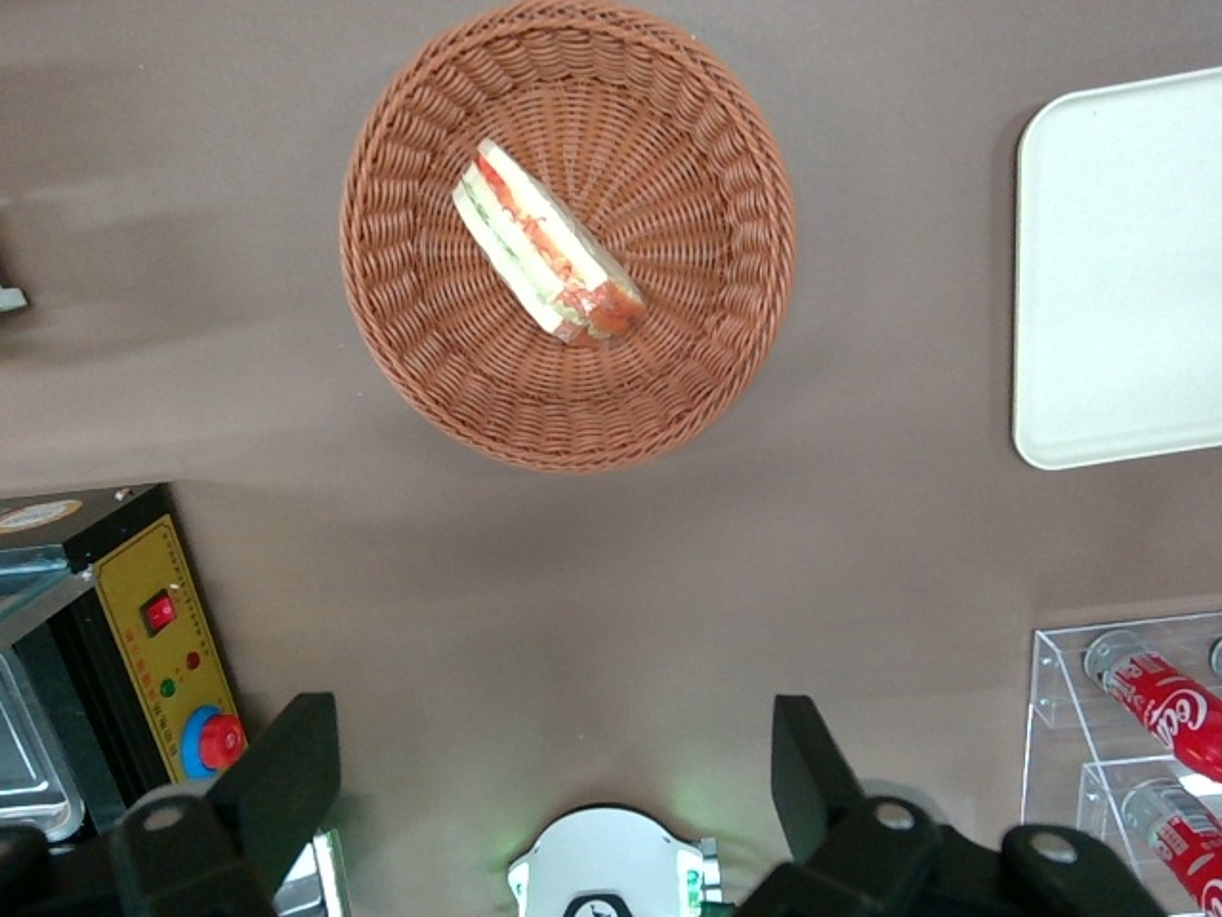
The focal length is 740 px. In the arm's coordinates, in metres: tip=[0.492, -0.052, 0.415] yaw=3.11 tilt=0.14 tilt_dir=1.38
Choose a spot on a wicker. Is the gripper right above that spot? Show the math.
Wicker: at (596, 94)
Going straight down, the gripper lands at: (608, 376)
Gap right in the image ≈ -0.005 m
Gap up in the image ≈ 0.188 m
Image right, in the arm's axes = (cos(yaw), sin(yaw)) = (cos(3.11), sin(3.11)) = (-1.000, 0.032)
Image up, in the arm's axes = (-sin(yaw), cos(yaw)) = (-0.032, -1.000)
Move = gap right · image right + gap up · image up = -0.005 · (-1.000, 0.032) + 0.188 · (-0.032, -1.000) = (-0.001, -0.188) m
Goal = tip + move = (0.492, -0.052) + (-0.001, -0.188) = (0.491, -0.240) m
Length of the move = √((-0.001)² + (-0.188)²) = 0.188 m
Lined up (within 0.02 m)? 0.188 ≥ 0.02, so no
